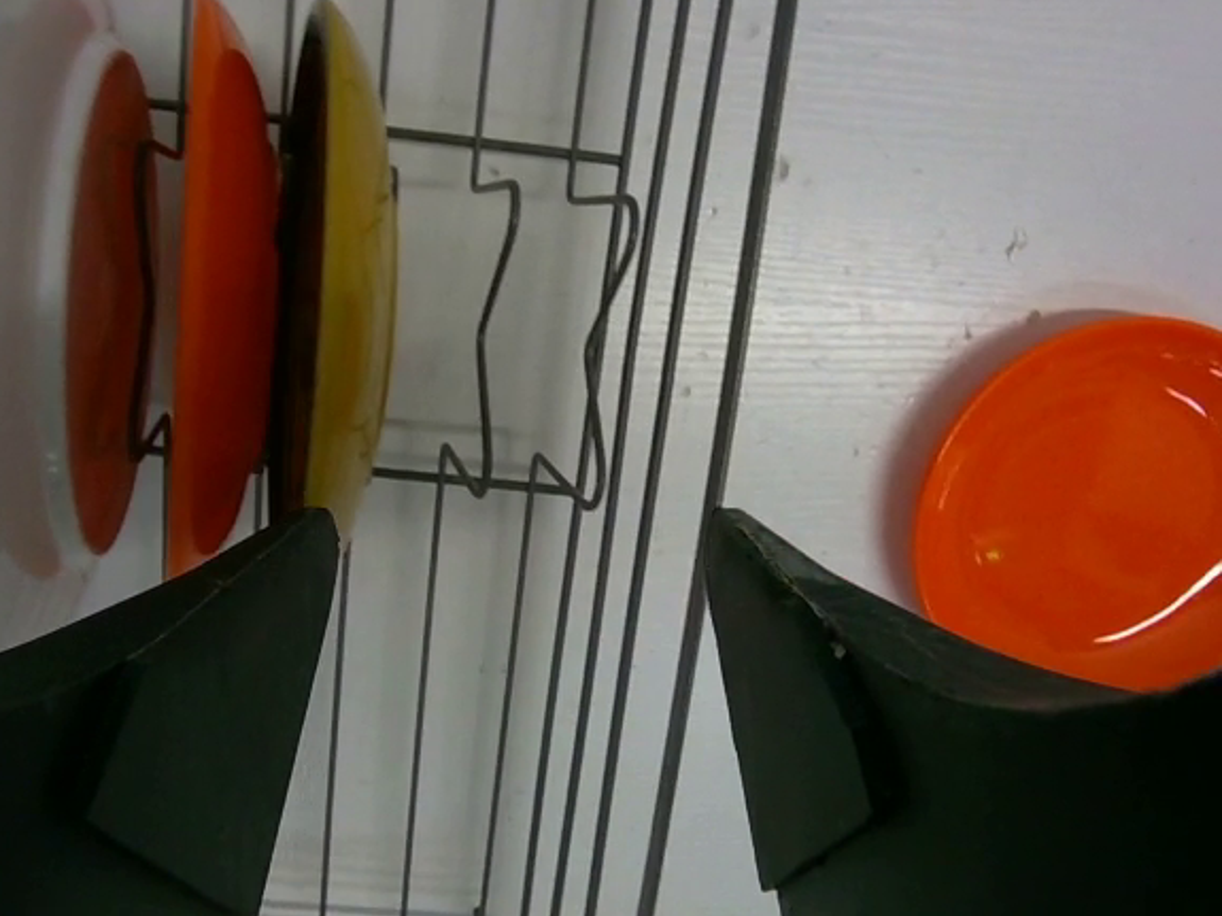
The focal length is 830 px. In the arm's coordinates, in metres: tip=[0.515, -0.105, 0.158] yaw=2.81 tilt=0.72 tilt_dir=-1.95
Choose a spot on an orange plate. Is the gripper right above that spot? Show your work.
Orange plate: pixel (1067, 523)
Where the gripper would land: (515, 414)
Offset right in the image ≈ 0.202 m
Offset up in the image ≈ -0.042 m
Image right, in the arm's axes = (cos(yaw), sin(yaw)) = (cos(2.81), sin(2.81)) = (-0.946, 0.326)
Image up, in the arm's axes = (-sin(yaw), cos(yaw)) = (-0.326, -0.946)
Move = offset right * image right + offset up * image up = 0.202 * (-0.946, 0.326) + (-0.042) * (-0.326, -0.946) = (-0.177, 0.106) m
Target = tip + move = (0.515, -0.105) + (-0.177, 0.106) = (0.338, 0.001) m
Distance to move = sqrt((-0.177)^2 + 0.106^2) = 0.206 m
Lined up (within 0.02 m)? 0.206 >= 0.02, so no
